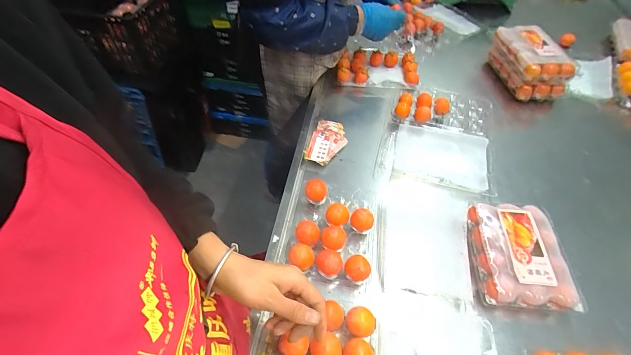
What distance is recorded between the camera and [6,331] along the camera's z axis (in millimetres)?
132

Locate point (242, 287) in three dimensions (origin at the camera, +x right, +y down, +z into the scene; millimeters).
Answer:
(-81, 121, 350)

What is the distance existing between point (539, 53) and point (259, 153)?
132.1cm

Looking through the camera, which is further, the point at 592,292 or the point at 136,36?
the point at 136,36

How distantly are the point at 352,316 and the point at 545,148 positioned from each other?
614mm

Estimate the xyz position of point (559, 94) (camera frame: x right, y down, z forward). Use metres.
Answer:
(0.656, -0.224, 0.854)

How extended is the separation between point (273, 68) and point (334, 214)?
442 millimetres

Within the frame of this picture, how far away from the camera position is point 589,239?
0.643 meters

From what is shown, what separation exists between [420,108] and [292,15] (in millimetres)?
365

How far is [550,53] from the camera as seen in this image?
827mm

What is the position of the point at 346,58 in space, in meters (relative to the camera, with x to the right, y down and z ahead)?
(0.086, -0.327, 0.875)

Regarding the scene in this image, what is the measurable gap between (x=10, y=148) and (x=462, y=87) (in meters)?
1.117

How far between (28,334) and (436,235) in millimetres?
571

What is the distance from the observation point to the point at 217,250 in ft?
1.188

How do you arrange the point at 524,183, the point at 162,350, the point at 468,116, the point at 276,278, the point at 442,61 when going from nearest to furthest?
the point at 162,350, the point at 276,278, the point at 524,183, the point at 468,116, the point at 442,61

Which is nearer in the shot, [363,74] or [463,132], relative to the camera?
[463,132]

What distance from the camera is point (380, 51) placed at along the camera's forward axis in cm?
93.7

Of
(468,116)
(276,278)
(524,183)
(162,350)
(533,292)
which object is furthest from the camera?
(468,116)

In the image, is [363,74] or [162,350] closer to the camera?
[162,350]

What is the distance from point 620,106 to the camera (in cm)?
87.9

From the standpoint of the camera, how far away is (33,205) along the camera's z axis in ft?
0.486

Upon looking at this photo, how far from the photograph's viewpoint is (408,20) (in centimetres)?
104.2

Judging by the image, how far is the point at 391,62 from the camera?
91.1cm
